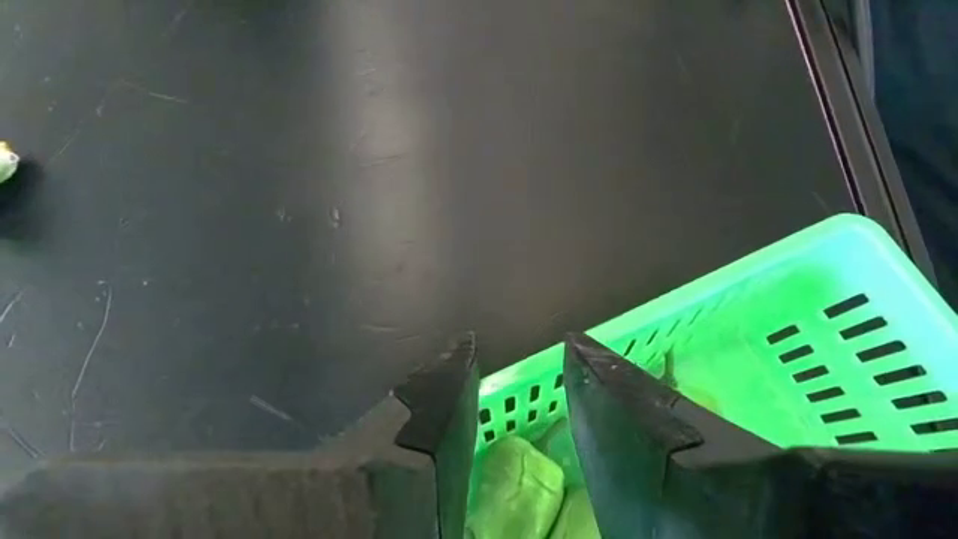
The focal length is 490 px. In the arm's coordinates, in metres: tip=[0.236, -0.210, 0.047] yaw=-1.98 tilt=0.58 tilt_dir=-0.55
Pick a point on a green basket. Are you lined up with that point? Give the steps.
Green basket: at (779, 360)
Where the gripper would land: (500, 366)
Error right in the picture ~ 0.082 m
Error up in the picture ~ 0.001 m
Picture right, in the arm's axes = (cos(yaw), sin(yaw)) = (cos(-1.98), sin(-1.98)) = (-0.398, -0.917)
Picture up, in the arm's axes = (-sin(yaw), cos(yaw)) = (0.917, -0.398)
Move = error right * picture right + error up * picture up = 0.082 * (-0.398, -0.917) + 0.001 * (0.917, -0.398) = (-0.032, -0.076) m
Target = tip + move = (0.236, -0.210) + (-0.032, -0.076) = (0.204, -0.286) m
Length of the move = sqrt((-0.032)**2 + (-0.076)**2) = 0.082 m
Lined up (within 0.02 m)? 0.082 >= 0.02, so no
